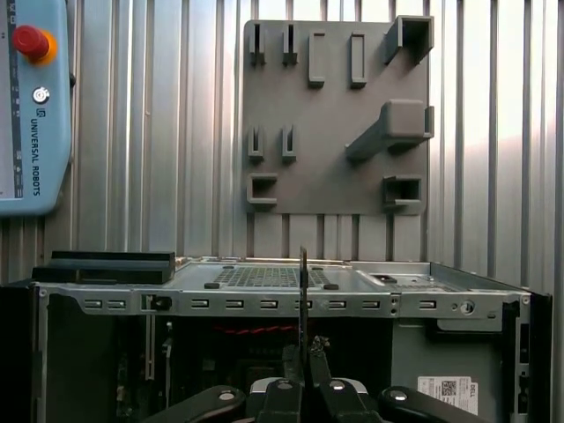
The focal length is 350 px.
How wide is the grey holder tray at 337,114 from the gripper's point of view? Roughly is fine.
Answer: Approximately 20 centimeters.
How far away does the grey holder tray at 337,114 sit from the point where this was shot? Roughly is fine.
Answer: Approximately 39 centimeters.
